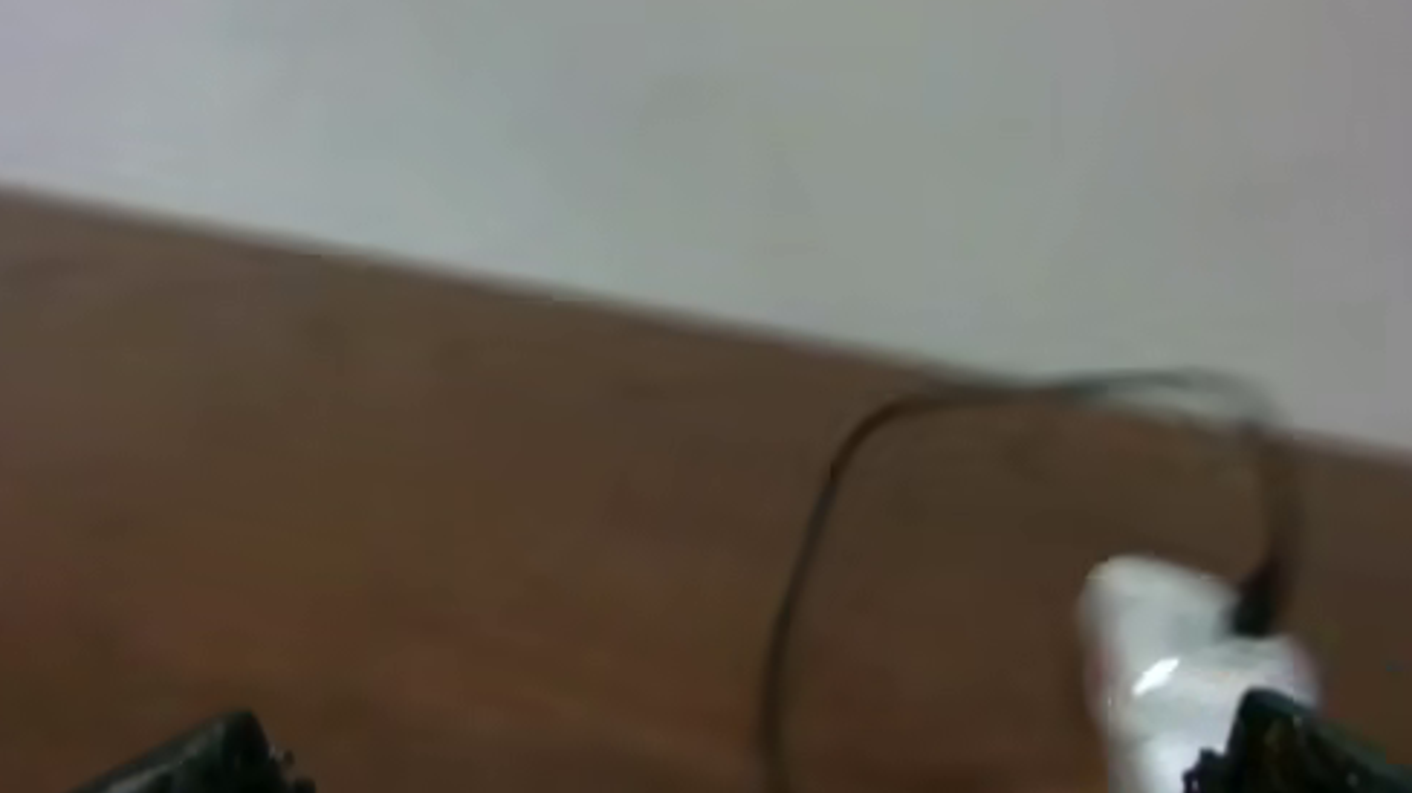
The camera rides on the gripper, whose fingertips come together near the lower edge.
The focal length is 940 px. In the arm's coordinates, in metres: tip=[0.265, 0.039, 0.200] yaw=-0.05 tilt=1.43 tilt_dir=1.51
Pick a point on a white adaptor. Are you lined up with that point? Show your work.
White adaptor: at (1173, 672)
Where the gripper would land if it went straight down: below the image
Offset right in the image ≈ 0.179 m
Offset up in the image ≈ 0.188 m
Image right, in the arm's axes = (cos(yaw), sin(yaw)) = (cos(-0.05), sin(-0.05)) = (0.999, -0.050)
Image up, in the arm's axes = (-sin(yaw), cos(yaw)) = (0.050, 0.999)
Move = offset right × image right + offset up × image up = 0.179 × (0.999, -0.050) + 0.188 × (0.050, 0.999) = (0.188, 0.179) m
New position = tip + move = (0.265, 0.039) + (0.188, 0.179) = (0.453, 0.218) m
Length of the move = √(0.188² + 0.179²) = 0.260 m
Lined up (within 0.02 m)? 0.260 ≥ 0.02, so no
